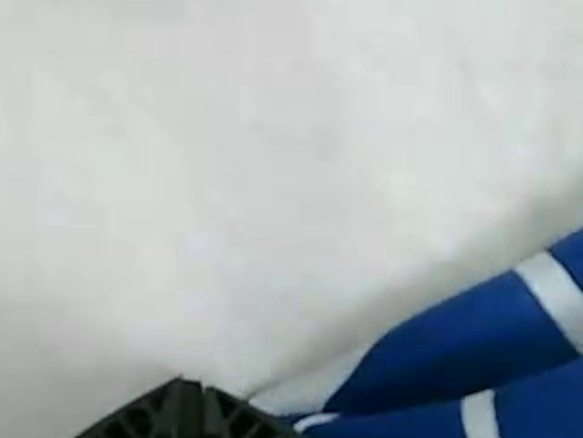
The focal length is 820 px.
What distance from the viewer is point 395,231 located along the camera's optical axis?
0.134 m

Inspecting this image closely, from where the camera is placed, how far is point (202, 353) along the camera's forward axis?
13.7 centimetres

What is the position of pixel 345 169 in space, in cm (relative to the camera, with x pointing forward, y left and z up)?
(13.3, -0.9, 0.8)

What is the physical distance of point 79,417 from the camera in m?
0.139

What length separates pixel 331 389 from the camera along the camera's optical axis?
13.5 centimetres

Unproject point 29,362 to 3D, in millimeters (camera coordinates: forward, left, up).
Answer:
(137, 45, -25)

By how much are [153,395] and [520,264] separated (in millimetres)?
61

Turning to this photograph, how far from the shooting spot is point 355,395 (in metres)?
0.134

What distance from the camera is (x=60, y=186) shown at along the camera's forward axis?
13.2 centimetres

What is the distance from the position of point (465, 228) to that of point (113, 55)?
0.203ft

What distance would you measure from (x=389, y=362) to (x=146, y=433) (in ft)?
0.136

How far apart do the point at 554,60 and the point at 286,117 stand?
41mm

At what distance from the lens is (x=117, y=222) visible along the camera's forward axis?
0.437 ft

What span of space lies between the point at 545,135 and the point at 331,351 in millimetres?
48

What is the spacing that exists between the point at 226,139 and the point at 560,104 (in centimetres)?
5.2

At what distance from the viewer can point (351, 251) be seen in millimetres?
135

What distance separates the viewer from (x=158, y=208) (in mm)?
133

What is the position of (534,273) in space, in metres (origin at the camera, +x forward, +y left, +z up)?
(0.131, -0.038, -0.009)
